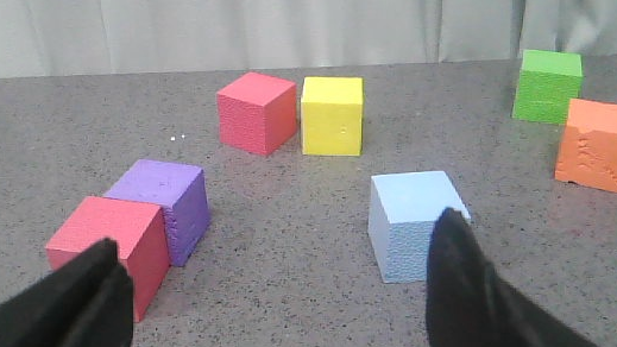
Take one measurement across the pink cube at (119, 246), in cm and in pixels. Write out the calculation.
Physical span ≈ 8.3 cm
Edges: (70, 215), (165, 274)
Span in pixels = √((165 - 70)² + (274 - 215)²) = 112 px
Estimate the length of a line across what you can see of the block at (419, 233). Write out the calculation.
Physical span ≈ 8.2 cm
Edges: (414, 173), (423, 280)
Span in pixels = √((423 - 414)² + (280 - 173)²) = 107 px
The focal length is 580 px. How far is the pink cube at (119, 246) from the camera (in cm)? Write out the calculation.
Depth = focal length · physical span / span in pixels = 580 · 8.3 / 112 = 43.0 cm
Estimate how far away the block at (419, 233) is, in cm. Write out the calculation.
Depth = focal length · physical span / span in pixels = 580 · 8.2 / 107 = 44.4 cm
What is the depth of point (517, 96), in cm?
64.4
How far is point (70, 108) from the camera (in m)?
0.709
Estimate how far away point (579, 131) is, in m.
0.521
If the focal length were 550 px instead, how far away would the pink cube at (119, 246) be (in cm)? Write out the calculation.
Depth = focal length · physical span / span in pixels = 550 · 8.3 / 112 = 40.8 cm
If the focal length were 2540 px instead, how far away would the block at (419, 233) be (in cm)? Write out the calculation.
Depth = focal length · physical span / span in pixels = 2540 · 8.2 / 107 = 194.7 cm
